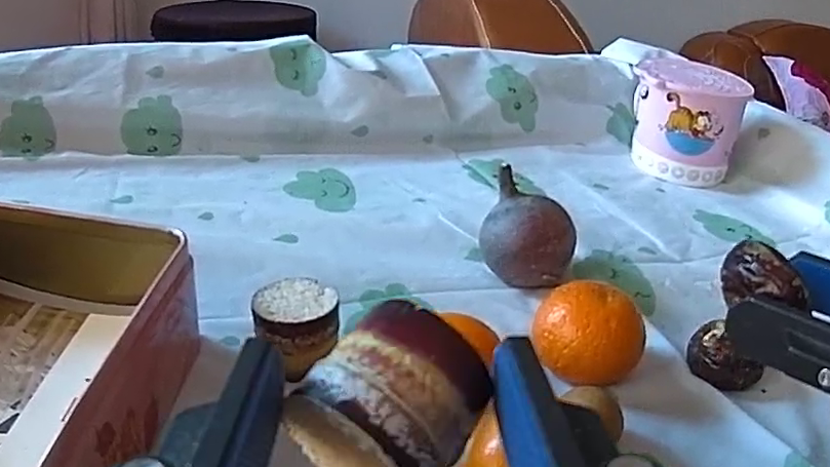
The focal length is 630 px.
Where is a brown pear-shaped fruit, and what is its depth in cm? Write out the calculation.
Position in the image: (526, 236)
Opposite edges: (484, 217), (574, 246)
Span in the image = √((574 - 484)² + (246 - 217)²) = 95 px
Real span ≈ 4.6 cm
Depth = focal length × real span / span in the image = 630 × 4.6 / 95 = 30.5 cm
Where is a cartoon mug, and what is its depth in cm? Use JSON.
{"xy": [686, 102], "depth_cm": 43.6}
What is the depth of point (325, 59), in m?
0.482
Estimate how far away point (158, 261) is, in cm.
23.4
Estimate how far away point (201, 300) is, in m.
0.266
